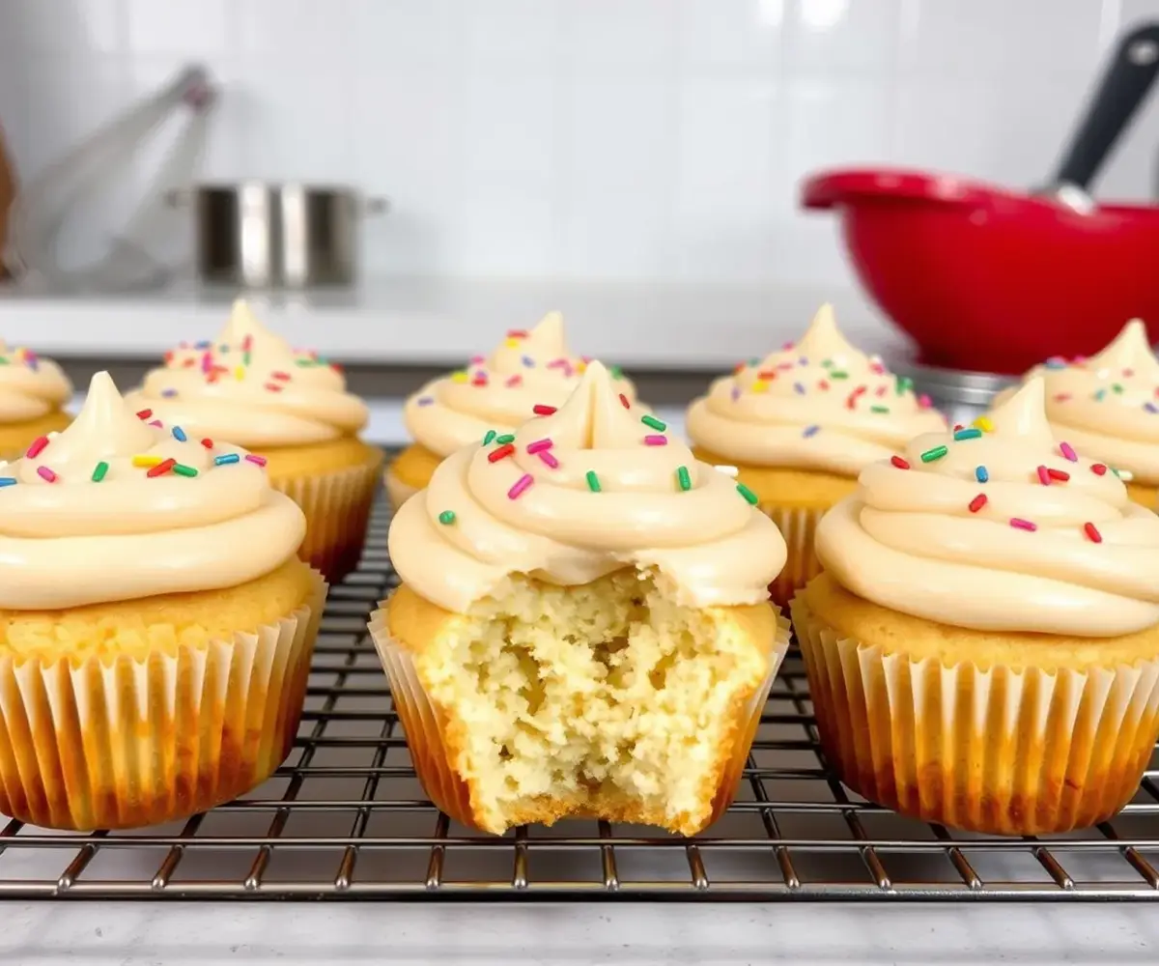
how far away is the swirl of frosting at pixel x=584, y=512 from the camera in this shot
26.5 centimeters
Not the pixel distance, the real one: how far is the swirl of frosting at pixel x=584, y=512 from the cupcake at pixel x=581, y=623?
2.5 centimeters
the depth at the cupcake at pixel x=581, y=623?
28.1 centimeters
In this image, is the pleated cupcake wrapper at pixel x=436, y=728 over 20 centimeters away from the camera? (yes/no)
Yes
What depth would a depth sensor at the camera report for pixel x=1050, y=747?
28.3 centimeters
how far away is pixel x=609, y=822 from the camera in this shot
28.1 centimeters
